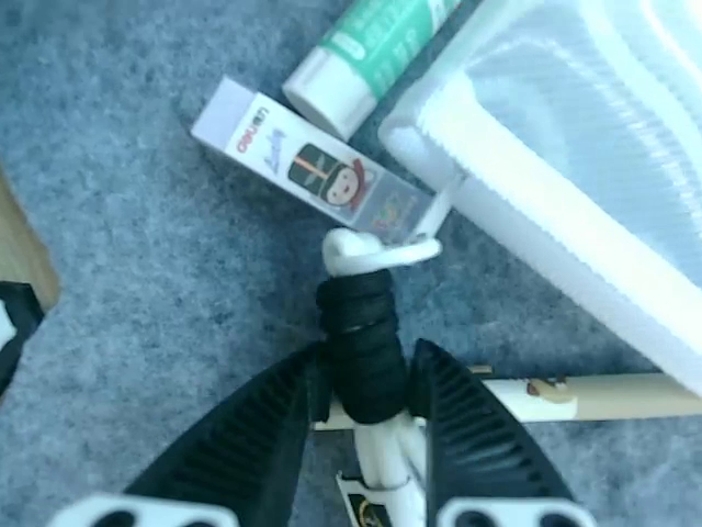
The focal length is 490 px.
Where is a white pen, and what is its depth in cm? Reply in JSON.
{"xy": [357, 313], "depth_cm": 10.8}
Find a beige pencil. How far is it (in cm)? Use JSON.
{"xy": [570, 395], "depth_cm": 12.7}
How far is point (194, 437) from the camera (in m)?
0.091
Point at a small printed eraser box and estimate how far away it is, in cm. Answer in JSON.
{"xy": [313, 165], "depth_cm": 11.6}
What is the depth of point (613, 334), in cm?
13.4
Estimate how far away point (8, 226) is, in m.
0.123
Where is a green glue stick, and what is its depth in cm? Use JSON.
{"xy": [372, 44], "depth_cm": 11.9}
